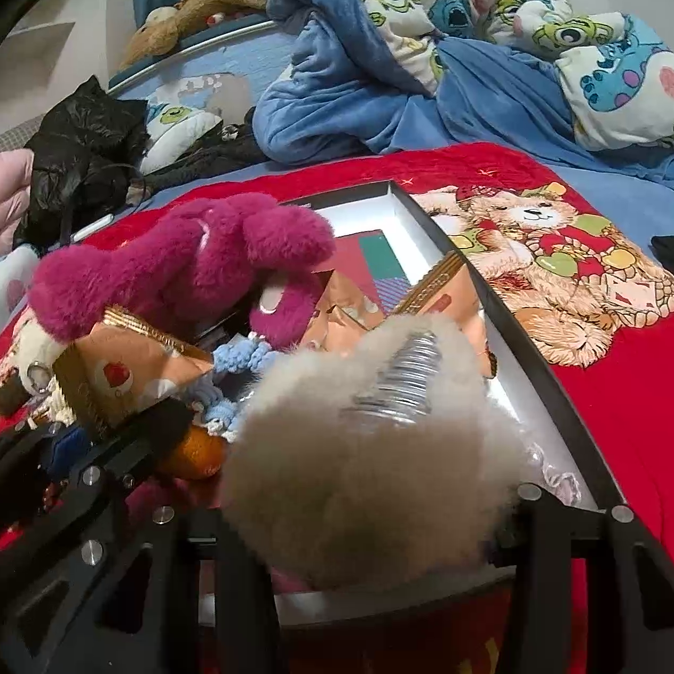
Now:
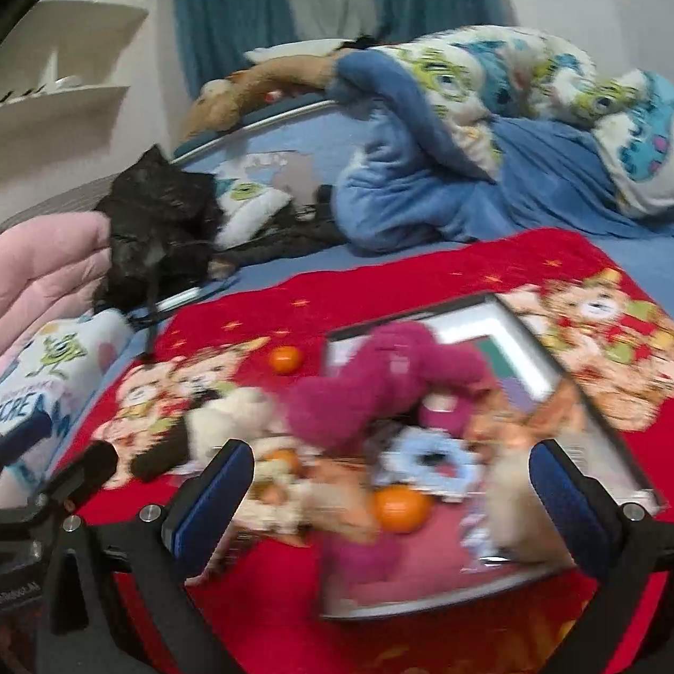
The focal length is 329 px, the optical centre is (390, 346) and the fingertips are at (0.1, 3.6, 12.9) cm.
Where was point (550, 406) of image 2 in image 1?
[424, 300]
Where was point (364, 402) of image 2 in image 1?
[128, 279]
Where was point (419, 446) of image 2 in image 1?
[226, 358]
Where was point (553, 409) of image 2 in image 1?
[430, 307]
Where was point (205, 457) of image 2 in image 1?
[24, 377]
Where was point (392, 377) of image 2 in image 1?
[197, 254]
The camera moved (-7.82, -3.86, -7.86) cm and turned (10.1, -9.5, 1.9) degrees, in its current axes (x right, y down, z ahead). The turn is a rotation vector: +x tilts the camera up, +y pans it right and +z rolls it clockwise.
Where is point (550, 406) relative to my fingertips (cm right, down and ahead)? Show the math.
Match in image 1: (424, 300)
Lens distortion: too large to triangulate
Estimated depth ≈ 21.5 cm
Right of the camera ≈ 11.6 cm
Down from the camera ≈ 4.3 cm
Offset = (right, down, depth) - fingertips = (11.6, 4.3, 21.5) - (0.1, 3.6, 12.9) = (11.5, 0.7, 8.6) cm
Between the fingers? no
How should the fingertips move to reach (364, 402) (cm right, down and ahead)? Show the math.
Match in image 1: (128, 279)
Lens distortion: too large to triangulate
Estimated depth ≈ 20.5 cm
Right of the camera = (x - centre x) * depth / focal length = (364 - 390) * 20.5 / 329 = -1.6 cm
Down from the camera = (y - centre y) * depth / focal length = (402 - 346) * 20.5 / 329 = 3.5 cm
Offset = (right, down, depth) - fingertips = (-1.6, 3.5, 20.5) - (0.1, 3.6, 12.9) = (-1.7, -0.1, 7.6) cm
Between the fingers? no
